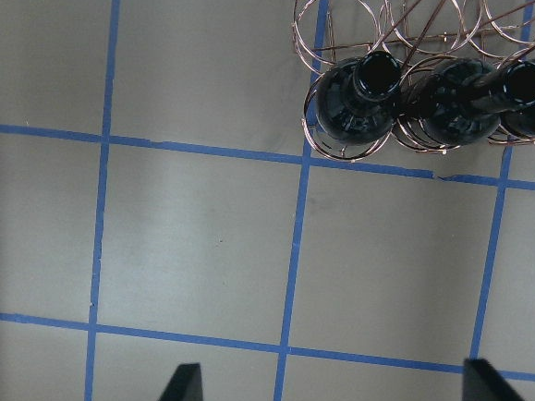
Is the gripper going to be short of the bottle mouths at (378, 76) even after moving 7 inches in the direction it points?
nope
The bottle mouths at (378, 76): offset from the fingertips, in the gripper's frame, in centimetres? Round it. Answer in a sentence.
The TCP reaches the bottle mouths at (378, 76) after a tool-frame translation of 4 centimetres right, 13 centimetres up and 11 centimetres forward.
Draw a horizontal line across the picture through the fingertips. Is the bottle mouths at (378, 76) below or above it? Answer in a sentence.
The bottle mouths at (378, 76) appears above the fingertips in the picture.
